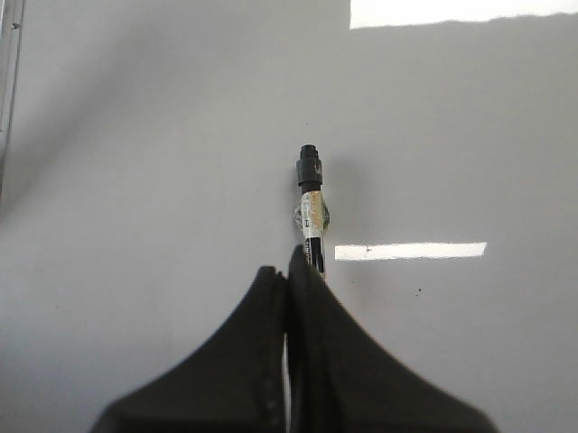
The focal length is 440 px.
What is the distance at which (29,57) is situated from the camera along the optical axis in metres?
0.423

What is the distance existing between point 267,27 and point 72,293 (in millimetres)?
295

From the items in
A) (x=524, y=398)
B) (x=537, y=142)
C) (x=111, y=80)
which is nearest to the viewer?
(x=524, y=398)

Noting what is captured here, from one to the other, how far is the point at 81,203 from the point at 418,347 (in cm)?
31.1

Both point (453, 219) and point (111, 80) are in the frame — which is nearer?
point (453, 219)

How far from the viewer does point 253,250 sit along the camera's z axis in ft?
1.244

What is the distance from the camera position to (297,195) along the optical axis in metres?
0.389

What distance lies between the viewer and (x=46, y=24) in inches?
16.92

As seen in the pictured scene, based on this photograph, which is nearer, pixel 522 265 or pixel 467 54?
pixel 522 265

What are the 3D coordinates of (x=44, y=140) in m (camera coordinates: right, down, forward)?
(-0.222, -0.051, 0.406)

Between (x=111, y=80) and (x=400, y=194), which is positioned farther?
(x=111, y=80)

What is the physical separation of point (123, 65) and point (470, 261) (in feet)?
1.174

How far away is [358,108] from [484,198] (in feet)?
0.439

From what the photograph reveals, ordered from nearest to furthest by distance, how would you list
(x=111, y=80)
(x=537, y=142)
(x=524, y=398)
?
(x=524, y=398)
(x=537, y=142)
(x=111, y=80)

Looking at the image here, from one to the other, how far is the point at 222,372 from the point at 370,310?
316 mm

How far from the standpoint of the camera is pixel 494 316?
360mm

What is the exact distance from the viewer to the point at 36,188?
0.397 meters

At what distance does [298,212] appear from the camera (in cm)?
38.1

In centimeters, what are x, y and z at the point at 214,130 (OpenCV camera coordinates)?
(-6.8, -6.0, 40.4)

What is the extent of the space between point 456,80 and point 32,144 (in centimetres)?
38.9

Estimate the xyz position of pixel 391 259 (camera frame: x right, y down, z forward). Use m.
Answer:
(0.086, 0.053, 0.374)

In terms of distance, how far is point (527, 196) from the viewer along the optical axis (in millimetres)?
381

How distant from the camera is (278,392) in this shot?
6.6 cm
